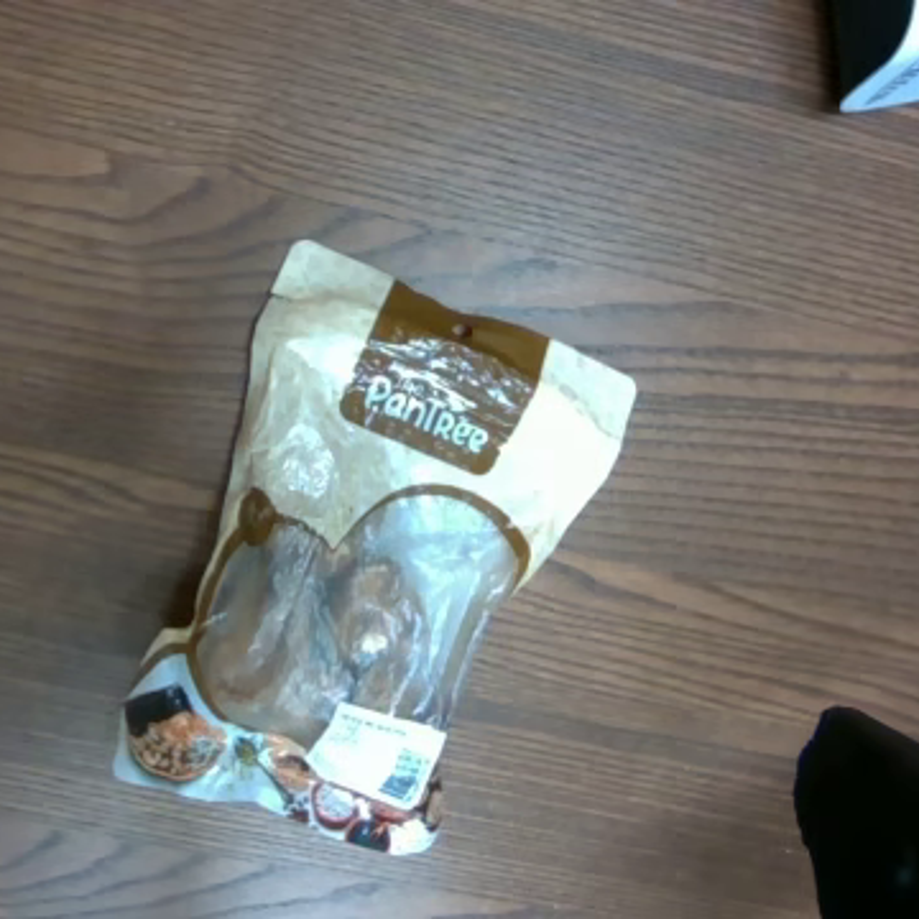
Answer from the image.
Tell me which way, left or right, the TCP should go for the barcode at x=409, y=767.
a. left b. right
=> b
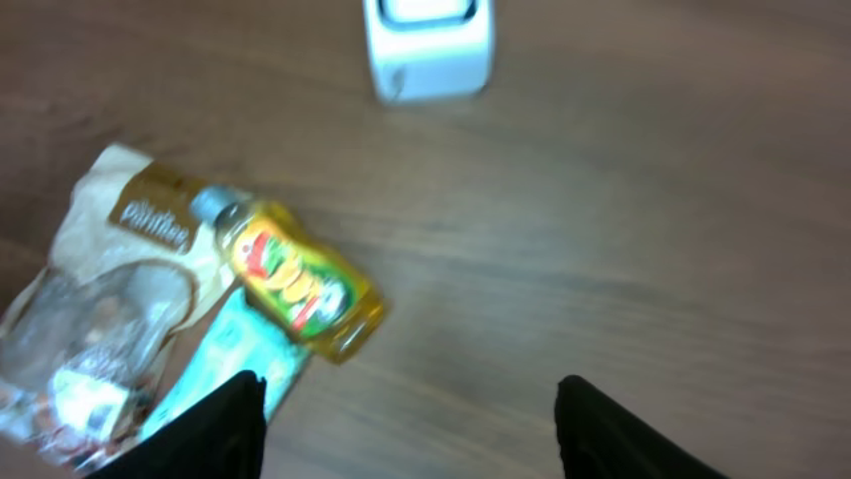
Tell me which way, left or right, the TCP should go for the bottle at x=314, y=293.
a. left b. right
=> a
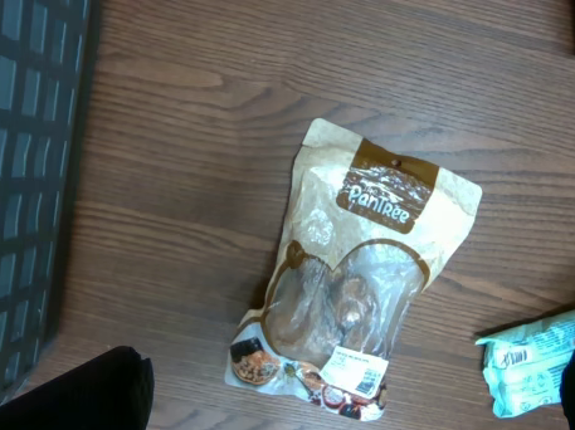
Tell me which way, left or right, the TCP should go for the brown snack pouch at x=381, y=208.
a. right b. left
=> a
